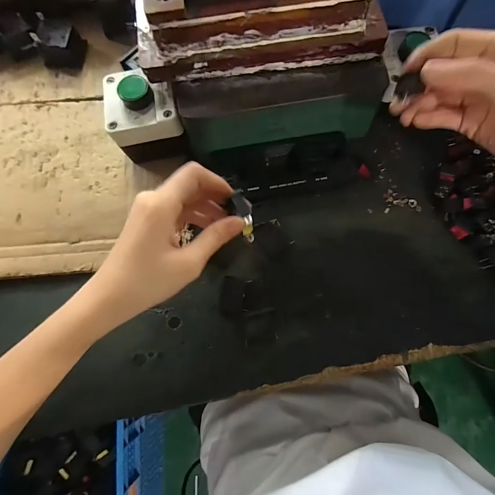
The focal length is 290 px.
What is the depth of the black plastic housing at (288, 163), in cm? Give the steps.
Edges: (224, 178), (360, 156)
Actual size ~ 14.4 cm
Size in pixels = sqrt((360 - 224)**2 + (178 - 156)**2) = 138 px
Distance from the camera = focal length * actual size / size in pixels = 290 * 14.4 / 138 = 30.3 cm
